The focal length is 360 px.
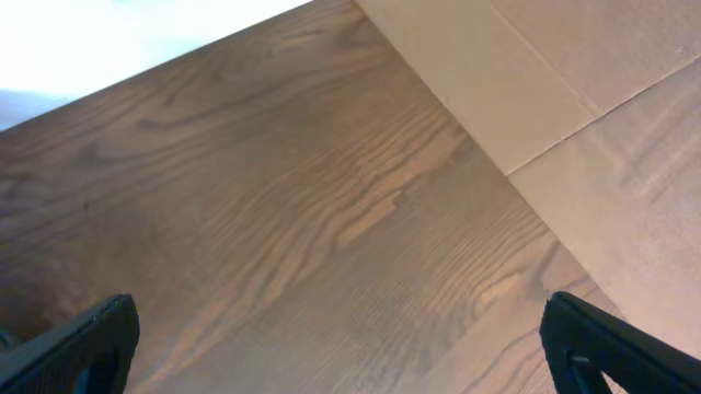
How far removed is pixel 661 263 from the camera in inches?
20.31

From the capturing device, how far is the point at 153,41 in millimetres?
453

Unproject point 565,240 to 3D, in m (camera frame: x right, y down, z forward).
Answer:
(0.320, 0.066, 0.517)

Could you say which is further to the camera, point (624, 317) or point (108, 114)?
point (624, 317)

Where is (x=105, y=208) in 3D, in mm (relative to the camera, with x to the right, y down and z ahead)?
(-287, 15, 418)

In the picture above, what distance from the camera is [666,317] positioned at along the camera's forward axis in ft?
1.63

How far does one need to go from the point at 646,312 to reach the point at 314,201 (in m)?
0.49

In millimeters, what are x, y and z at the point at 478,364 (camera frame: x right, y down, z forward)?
(164, 212, 442)

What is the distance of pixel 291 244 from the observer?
0.45m

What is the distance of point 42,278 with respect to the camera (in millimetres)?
384

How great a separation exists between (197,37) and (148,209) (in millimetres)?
248

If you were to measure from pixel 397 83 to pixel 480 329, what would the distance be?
1.231 ft

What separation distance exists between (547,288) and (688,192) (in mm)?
284

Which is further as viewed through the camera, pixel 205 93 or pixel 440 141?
pixel 440 141

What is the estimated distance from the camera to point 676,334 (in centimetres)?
49.4

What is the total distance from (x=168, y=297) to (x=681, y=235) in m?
0.72

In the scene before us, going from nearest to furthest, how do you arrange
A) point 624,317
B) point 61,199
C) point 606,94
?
1. point 61,199
2. point 624,317
3. point 606,94

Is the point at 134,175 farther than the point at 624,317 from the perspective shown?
No

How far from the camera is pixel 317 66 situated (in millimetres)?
538

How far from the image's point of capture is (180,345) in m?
0.39

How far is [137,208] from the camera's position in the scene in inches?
16.73

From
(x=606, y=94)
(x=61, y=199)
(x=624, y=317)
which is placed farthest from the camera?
(x=606, y=94)

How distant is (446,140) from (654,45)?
412 millimetres
